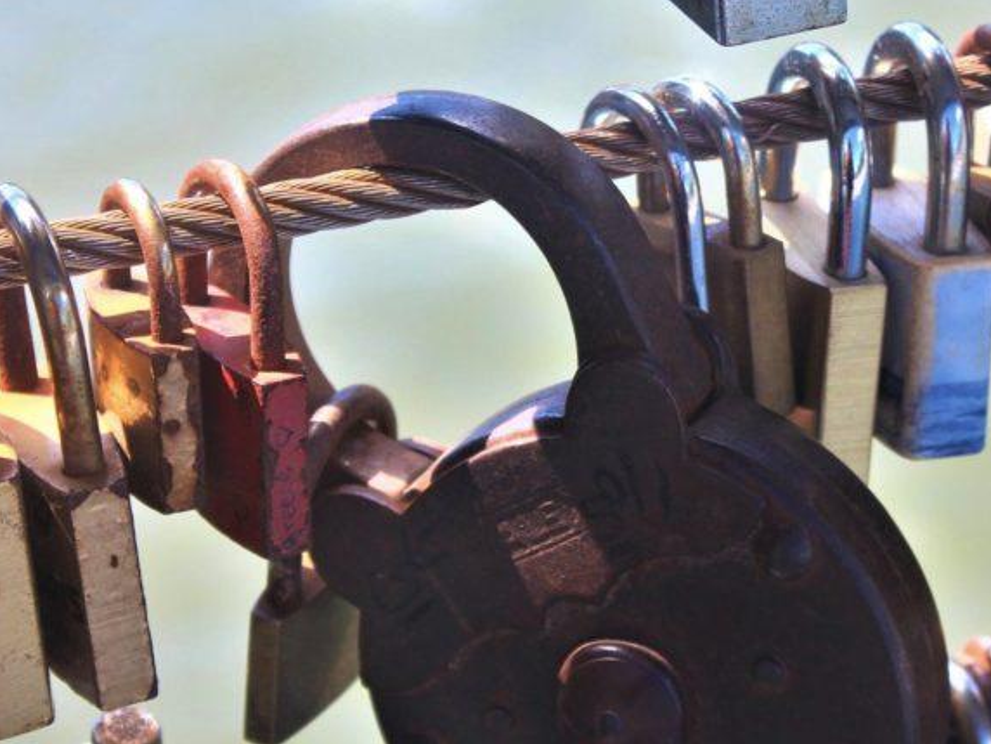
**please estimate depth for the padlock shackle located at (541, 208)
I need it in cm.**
43.9 cm

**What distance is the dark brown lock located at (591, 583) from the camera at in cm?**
46.3 cm

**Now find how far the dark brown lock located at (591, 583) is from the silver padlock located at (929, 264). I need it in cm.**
7.7 cm

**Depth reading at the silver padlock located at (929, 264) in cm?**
49.9 cm

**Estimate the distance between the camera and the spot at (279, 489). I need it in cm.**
45.8 cm

